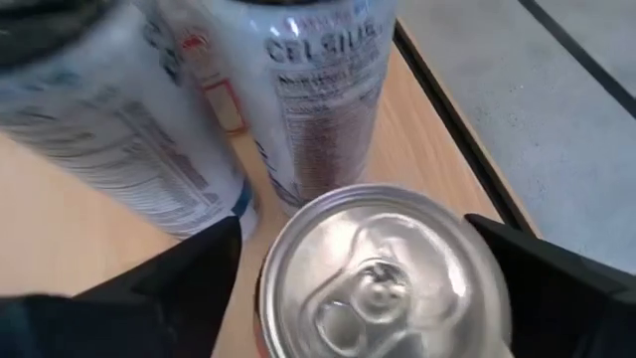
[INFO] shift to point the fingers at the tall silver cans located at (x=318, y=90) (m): left 0.010, then up 0.047
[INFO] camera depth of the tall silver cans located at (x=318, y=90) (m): 0.094
